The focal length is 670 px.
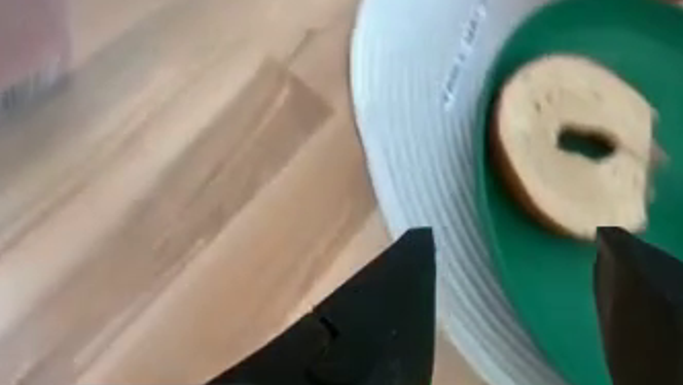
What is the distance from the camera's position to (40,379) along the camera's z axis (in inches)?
10.70

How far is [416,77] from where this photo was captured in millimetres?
348

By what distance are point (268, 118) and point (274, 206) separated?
0.044 m

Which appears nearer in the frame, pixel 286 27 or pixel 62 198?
pixel 62 198

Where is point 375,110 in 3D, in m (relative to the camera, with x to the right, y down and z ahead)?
(0.018, -0.042, 0.338)

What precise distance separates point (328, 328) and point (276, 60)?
28.0cm

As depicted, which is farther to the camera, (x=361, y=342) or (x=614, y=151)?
(x=614, y=151)

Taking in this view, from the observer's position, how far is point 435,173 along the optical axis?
1.087ft

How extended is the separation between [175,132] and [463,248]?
14.3 centimetres

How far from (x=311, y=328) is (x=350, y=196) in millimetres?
256

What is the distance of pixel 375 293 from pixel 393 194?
24.8 cm

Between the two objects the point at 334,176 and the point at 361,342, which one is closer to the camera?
the point at 361,342

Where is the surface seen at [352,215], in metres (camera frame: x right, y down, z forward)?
(0.006, 0.011, 0.327)

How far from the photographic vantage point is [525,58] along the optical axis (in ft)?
1.130

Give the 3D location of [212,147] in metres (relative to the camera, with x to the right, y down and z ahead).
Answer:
(-0.057, -0.021, 0.317)

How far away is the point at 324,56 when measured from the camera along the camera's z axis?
34.8 cm

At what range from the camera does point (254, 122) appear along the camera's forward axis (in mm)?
327

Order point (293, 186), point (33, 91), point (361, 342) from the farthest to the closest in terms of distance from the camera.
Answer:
point (293, 186) > point (33, 91) > point (361, 342)

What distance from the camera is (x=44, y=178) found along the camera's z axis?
293 mm

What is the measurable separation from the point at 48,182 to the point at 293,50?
126mm

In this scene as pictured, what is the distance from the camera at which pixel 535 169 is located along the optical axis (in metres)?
0.316

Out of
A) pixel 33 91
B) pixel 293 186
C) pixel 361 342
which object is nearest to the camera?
pixel 361 342

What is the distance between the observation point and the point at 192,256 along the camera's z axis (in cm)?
30.1
